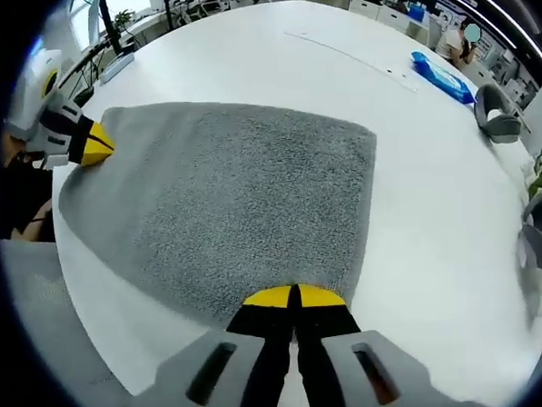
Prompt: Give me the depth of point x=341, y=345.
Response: 5.0 cm

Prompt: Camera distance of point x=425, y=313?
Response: 10.4 cm

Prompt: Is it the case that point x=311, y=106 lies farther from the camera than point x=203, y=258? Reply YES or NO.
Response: YES

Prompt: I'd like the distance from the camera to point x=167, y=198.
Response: 13.8 cm

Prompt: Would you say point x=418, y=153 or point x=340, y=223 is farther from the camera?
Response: Point x=418, y=153

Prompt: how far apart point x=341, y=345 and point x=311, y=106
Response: 20.8 cm

